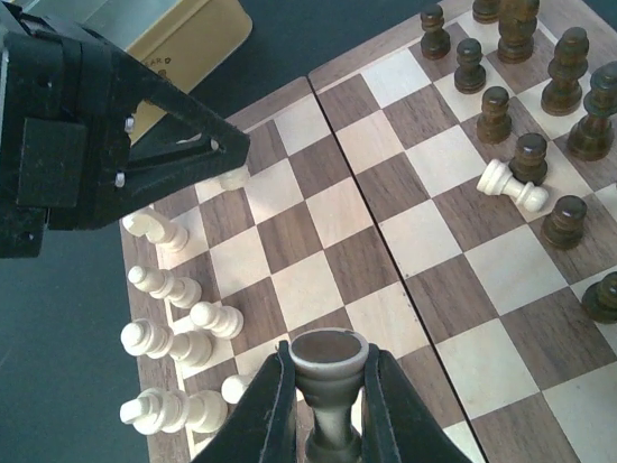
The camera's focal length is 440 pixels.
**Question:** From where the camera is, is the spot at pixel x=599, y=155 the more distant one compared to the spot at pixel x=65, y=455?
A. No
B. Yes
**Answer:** A

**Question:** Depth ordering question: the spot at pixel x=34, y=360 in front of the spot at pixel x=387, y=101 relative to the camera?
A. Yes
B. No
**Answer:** B

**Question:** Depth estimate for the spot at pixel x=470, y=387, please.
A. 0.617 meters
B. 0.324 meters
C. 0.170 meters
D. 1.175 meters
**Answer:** C

